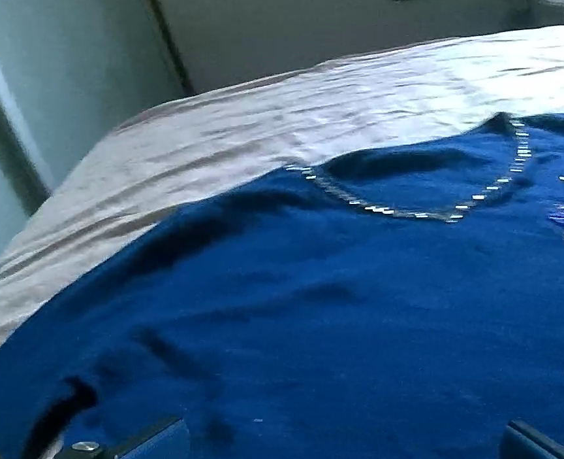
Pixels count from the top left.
**Is pixel (314, 417) at less than 4 in from the camera? Answer yes or no.**
no

**Does pixel (187, 207) fall at a range of less than 33 in from the camera? Answer yes or no.**
yes

**How far is pixel (205, 283) from where the picture was taken?**
11.9 in

